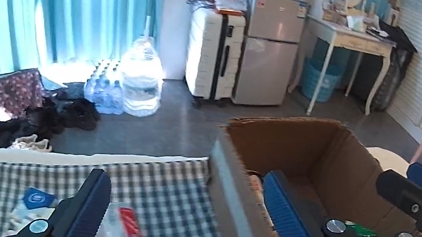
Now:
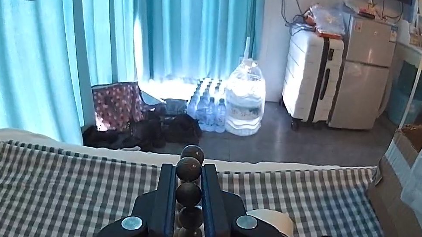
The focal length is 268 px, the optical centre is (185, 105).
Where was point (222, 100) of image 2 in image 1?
[118, 82]
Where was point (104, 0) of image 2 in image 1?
out of view
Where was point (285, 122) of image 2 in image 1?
[187, 100]
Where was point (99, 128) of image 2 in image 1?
[2, 119]
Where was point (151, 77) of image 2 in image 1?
[54, 61]
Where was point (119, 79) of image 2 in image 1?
[21, 66]
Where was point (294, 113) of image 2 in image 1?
[194, 91]
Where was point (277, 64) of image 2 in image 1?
[180, 42]
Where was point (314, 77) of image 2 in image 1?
[212, 55]
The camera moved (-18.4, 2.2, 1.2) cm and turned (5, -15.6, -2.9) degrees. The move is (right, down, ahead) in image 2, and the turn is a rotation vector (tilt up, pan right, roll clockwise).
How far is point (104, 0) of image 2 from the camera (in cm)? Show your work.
Same point in image 1: out of view, so can't triangulate
Depth ≈ 142.6 cm
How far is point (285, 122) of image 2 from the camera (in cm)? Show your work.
Same point in image 1: (187, 100)
Lens distortion: too large to triangulate
Depth ≈ 175.5 cm
